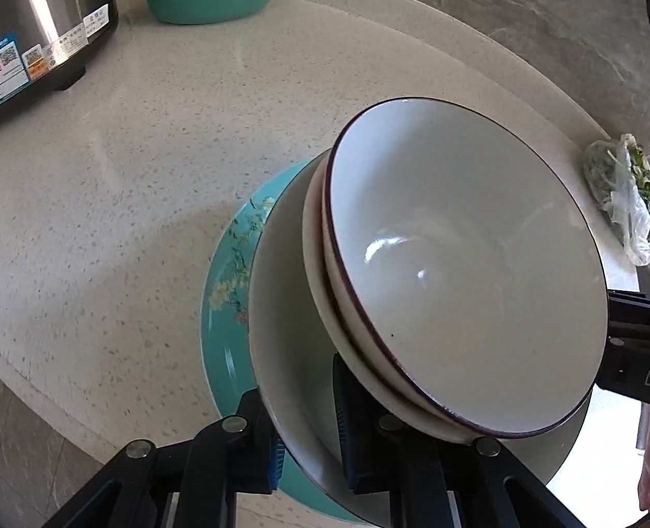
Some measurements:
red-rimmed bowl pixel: (467, 270)
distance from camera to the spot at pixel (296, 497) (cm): 10
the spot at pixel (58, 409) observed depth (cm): 12
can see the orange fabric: 0
